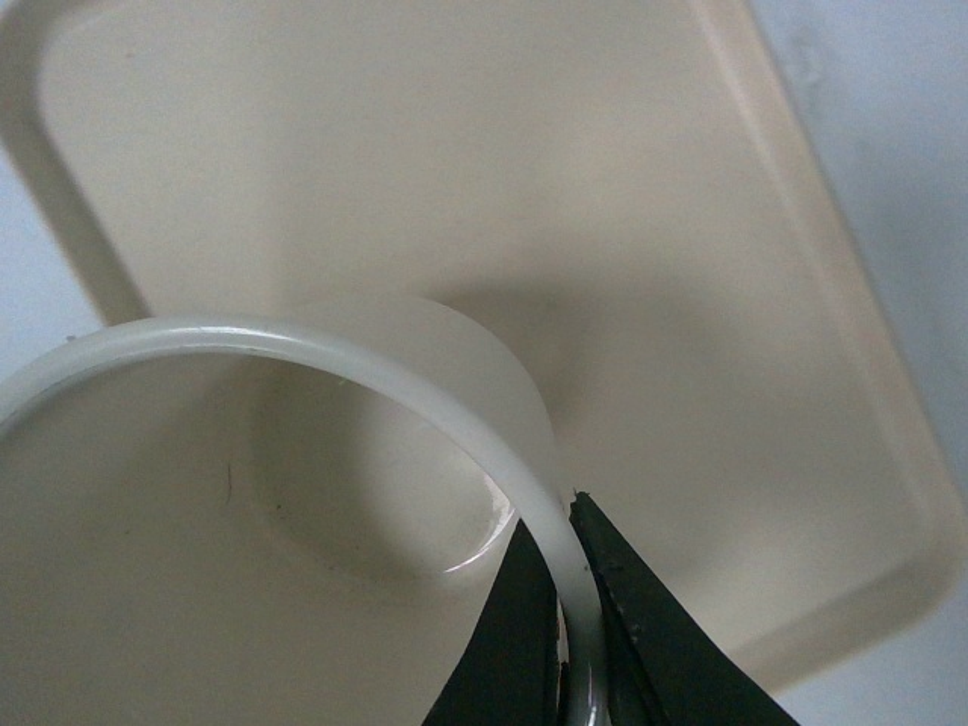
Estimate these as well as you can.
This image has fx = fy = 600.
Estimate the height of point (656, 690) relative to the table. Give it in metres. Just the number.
0.139
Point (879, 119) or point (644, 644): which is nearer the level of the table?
point (879, 119)
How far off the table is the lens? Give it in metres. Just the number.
0.197
